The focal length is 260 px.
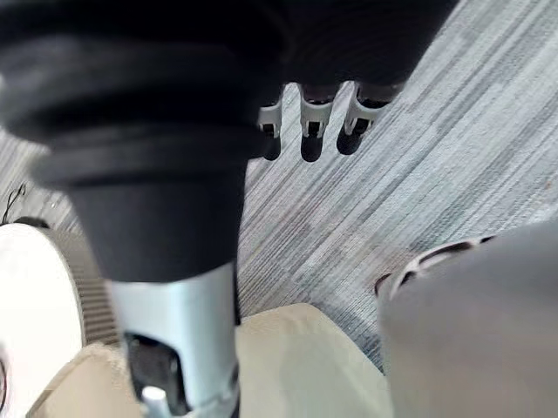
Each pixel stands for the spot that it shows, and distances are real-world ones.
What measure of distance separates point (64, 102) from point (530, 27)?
81.2 cm

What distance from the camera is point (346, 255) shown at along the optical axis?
570mm

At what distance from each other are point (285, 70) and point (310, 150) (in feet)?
0.53

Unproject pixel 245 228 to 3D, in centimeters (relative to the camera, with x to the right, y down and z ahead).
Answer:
(-7.0, 2.5, 68.2)

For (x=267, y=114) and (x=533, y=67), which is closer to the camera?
(x=267, y=114)

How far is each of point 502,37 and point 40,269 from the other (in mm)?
1033

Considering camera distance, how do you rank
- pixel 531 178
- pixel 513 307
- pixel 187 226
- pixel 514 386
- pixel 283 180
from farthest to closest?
pixel 283 180
pixel 531 178
pixel 513 307
pixel 514 386
pixel 187 226

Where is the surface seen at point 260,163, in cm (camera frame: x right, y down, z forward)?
(-3.2, -14.9, 70.1)

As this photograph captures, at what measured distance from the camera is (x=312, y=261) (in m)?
0.60

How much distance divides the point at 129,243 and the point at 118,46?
0.102 feet

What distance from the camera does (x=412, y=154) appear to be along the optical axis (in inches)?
21.79

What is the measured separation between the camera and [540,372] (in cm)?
11.7

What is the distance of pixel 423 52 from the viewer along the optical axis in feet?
0.24

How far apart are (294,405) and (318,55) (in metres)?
0.22

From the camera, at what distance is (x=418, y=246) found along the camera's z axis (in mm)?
519

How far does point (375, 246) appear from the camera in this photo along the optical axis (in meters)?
0.55

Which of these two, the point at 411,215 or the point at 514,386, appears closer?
the point at 514,386

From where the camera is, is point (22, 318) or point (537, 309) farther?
point (22, 318)

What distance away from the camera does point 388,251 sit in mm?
539

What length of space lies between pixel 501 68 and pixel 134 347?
0.75m

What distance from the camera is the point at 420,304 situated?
0.21m

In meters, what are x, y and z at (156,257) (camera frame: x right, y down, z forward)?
(-0.021, 0.007, 0.048)

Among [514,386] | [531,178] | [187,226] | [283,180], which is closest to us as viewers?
[187,226]
